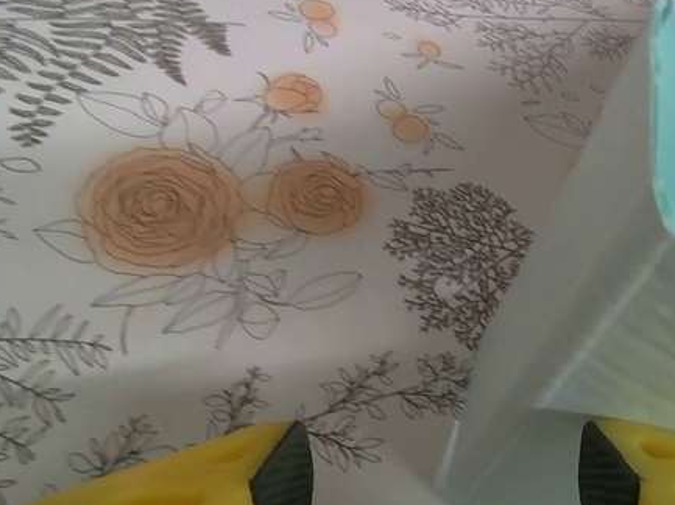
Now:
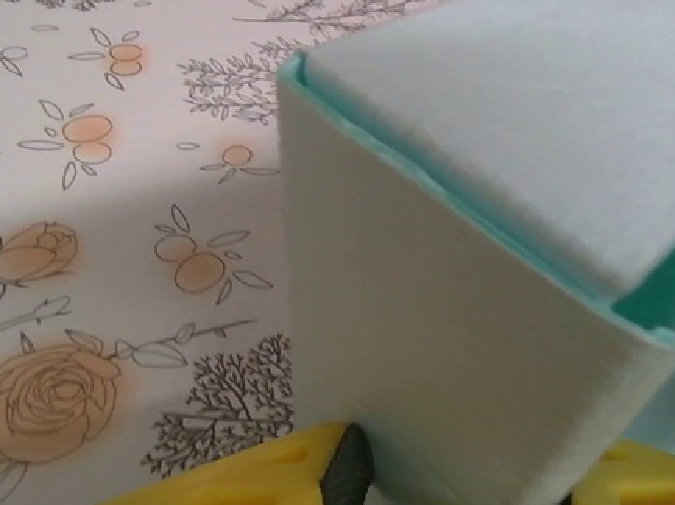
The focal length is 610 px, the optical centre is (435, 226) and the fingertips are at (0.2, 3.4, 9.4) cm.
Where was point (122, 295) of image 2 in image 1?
[357, 135]
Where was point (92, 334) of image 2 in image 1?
[340, 157]
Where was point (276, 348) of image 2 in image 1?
[468, 191]
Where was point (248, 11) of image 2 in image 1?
out of view
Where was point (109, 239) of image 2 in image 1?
[343, 94]
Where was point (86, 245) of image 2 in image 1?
[327, 95]
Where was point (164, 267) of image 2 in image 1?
[384, 121]
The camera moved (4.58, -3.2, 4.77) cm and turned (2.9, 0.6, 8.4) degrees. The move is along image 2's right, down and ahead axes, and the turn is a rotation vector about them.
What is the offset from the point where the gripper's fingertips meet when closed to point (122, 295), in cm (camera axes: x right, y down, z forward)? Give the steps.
Match in image 1: (357, 135)
Lens distortion: small
Corrected for the turn = (357, 135) rotated by (-2.9, -0.6, -8.4) degrees = (341, 179)
Shift in x = 341 - 122 = 219 px
Pixels from centre = 341 - 435 = -94 px
Depth = (focal length × move right - pixels from centre × move ahead) / shift = (610 × 4.58 - (-94) × 4.77) / 219 = (2793.8 - (-448.38)) / 219 = 3242.18 / 219 = 14.8 cm
Right of the camera = (x - centre x) × depth / focal length = (122 - 435) × 14.8 / 610 = -7.6 cm
Down from the camera = (y - centre y) × depth / focal length = (295 - 226) × 14.8 / 610 = 1.7 cm
From the fingertips = (right, down, depth) - fingertips = (-7.6, 1.7, 14.8) - (0.2, 3.4, 9.4) = (-7.8, -1.7, 5.4) cm
Would the fingertips close on that exact spot? no
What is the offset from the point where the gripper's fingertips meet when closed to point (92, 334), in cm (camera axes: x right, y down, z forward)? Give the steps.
Match in image 1: (340, 157)
Lens distortion: small
Corrected for the turn = (340, 157) rotated by (-2.9, -0.6, -8.4) degrees = (327, 203)
Shift in x = 327 - 92 = 235 px
Pixels from centre = 327 - 435 = -108 px
Depth = (focal length × move right - pixels from centre × move ahead) / shift = (610 × 4.58 - (-108) × 4.77) / 235 = (2793.8 - (-515.16)) / 235 = 3308.96 / 235 = 14.1 cm
Right of the camera = (x - centre x) × depth / focal length = (92 - 435) × 14.1 / 610 = -7.9 cm
Down from the camera = (y - centre y) × depth / focal length = (334 - 226) × 14.1 / 610 = 2.5 cm
From the fingertips = (right, down, depth) - fingertips = (-7.9, 2.5, 14.1) - (0.2, 3.4, 9.4) = (-8.1, -0.9, 4.7) cm
Would the fingertips close on that exact spot? no
